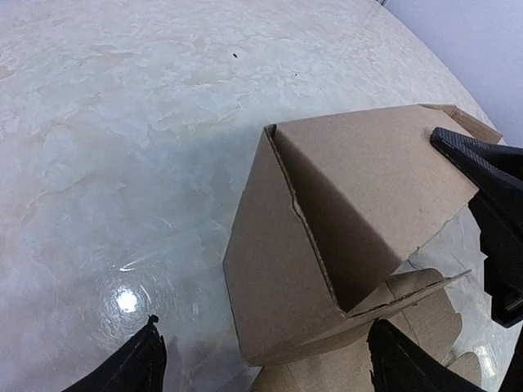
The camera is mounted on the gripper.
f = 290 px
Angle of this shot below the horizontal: 56 deg
